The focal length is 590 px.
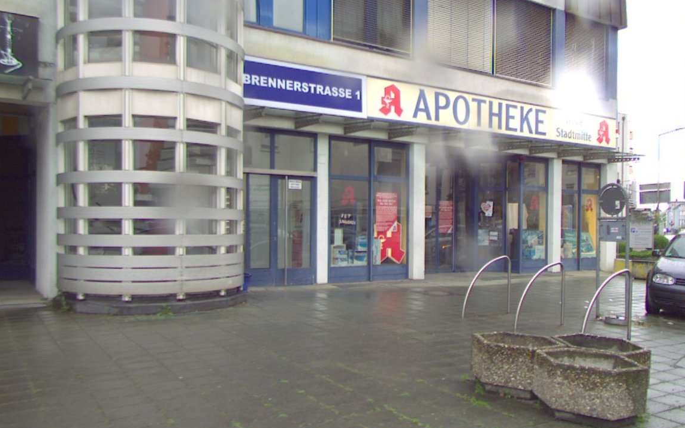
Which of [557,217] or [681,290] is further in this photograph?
[557,217]

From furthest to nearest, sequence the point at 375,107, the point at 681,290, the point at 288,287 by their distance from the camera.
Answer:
the point at 375,107
the point at 288,287
the point at 681,290

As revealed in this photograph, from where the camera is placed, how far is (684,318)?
378 inches

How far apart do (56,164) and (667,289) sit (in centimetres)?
974

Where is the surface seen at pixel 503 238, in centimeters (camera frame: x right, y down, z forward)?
(440, 64, 1629)

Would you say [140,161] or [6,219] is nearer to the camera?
[140,161]

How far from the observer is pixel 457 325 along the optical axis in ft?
25.8

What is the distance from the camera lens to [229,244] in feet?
33.7

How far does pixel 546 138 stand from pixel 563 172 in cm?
327

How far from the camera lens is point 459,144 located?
1452 cm

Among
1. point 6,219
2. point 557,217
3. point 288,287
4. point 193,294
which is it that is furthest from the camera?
point 6,219

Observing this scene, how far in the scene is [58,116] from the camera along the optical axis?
349 inches

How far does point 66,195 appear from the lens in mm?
9475

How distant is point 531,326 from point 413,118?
6.39 meters

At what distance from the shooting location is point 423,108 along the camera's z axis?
530 inches

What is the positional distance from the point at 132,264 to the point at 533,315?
5908 mm

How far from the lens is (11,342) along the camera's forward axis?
6.34 meters

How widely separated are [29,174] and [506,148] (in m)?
11.0

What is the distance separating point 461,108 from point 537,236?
4.68 m

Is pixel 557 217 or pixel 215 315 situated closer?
pixel 215 315

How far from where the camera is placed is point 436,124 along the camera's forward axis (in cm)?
1381

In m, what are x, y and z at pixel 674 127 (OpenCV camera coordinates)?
(25.11, -6.28, 45.46)

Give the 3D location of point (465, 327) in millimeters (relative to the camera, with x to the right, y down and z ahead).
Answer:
(1609, 1420, 7714)
